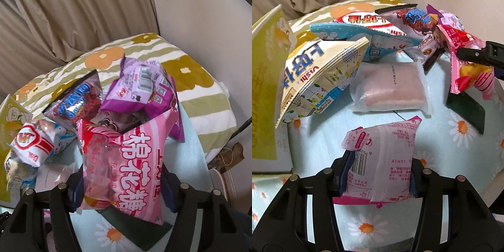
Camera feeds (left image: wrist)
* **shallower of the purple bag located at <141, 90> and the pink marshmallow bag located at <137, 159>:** pink marshmallow bag
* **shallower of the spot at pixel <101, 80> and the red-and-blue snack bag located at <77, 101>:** red-and-blue snack bag located at <77, 101>
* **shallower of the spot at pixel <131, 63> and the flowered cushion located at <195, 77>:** spot at pixel <131, 63>
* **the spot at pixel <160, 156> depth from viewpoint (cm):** 8.7
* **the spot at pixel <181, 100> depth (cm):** 42.2
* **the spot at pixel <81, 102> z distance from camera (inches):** 6.0
